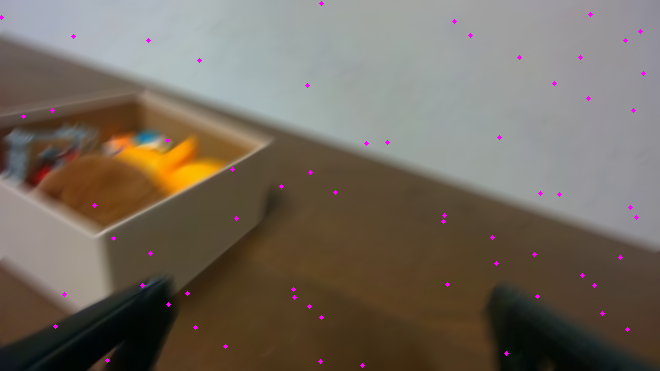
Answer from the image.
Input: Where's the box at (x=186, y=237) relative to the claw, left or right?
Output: left
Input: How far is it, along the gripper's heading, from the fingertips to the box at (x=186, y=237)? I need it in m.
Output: 0.151m
